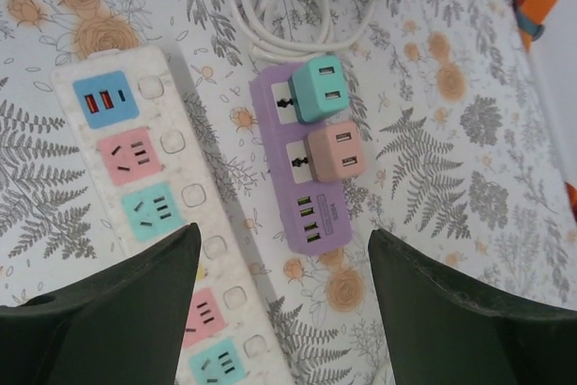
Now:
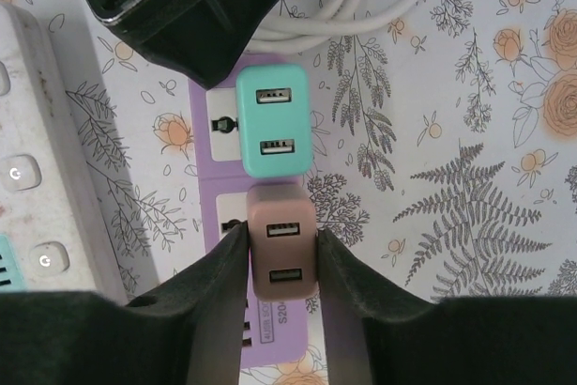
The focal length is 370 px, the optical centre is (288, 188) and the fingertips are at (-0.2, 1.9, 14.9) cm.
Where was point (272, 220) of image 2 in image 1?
[338, 132]
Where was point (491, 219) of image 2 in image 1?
[428, 151]
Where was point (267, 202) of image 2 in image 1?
[333, 124]
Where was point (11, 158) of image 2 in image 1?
[168, 132]
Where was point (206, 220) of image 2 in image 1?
[281, 162]
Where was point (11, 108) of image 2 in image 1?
[165, 103]
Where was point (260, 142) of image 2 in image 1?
[324, 93]
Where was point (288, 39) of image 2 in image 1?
[306, 55]
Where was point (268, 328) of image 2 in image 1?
[328, 224]
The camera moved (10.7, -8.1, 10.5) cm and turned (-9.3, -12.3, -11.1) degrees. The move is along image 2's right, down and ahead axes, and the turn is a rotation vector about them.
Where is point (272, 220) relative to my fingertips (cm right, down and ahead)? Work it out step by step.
Match in image 1: (338, 132)
Lens distortion: small
Corrected for the turn = (338, 132) rotated by (9.3, 12.3, 11.1) degrees = (443, 83)
Shift in x = 443 - 272 = 171 px
Pixels from centre = 443 - 288 = 155 px
Depth = (focal length * move right - pixels from centre * move ahead) / shift = (370 * 10.7 - 155 * 10.5) / 171 = (3959 - 1627.5) / 171 = 2331.5 / 171 = 13.6 cm
Right of the camera = (x - centre x) * depth / focal length = (272 - 288) * 13.6 / 370 = -0.6 cm
Down from the camera = (y - centre y) * depth / focal length = (220 - 188) * 13.6 / 370 = 1.2 cm
From the fingertips = (right, down, depth) - fingertips = (-0.6, 1.2, 13.6) - (-0.2, 1.9, 14.9) = (-0.4, -0.7, -1.3) cm
Is that point where the fingertips would close? maybe
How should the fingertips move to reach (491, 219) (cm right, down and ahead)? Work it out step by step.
Match in image 1: (428, 151)
Lens distortion: small
Corrected for the turn = (428, 151) rotated by (9.3, 12.3, 11.1) degrees = (545, 121)
Shift in y = 121 - 219 = -98 px
Pixels from centre = 121 - 188 = -67 px
Depth = (focal length * move down - pixels from centre * move ahead) / shift = (370 * (-8.1) - (-67) * 10.5) / (-98) = (-2997 - (-703.5)) / (-98) = -2293.5 / (-98) = 23.4 cm
Right of the camera = (x - centre x) * depth / focal length = (491 - 288) * 23.4 / 370 = 12.8 cm
Down from the camera = (y - centre y) * depth / focal length = (219 - 188) * 23.4 / 370 = 2.0 cm
From the fingertips = (right, down, depth) - fingertips = (12.8, 2.0, 23.4) - (-0.2, 1.9, 14.9) = (13.0, 0.1, 8.5) cm
Is that point where the fingertips would close? no
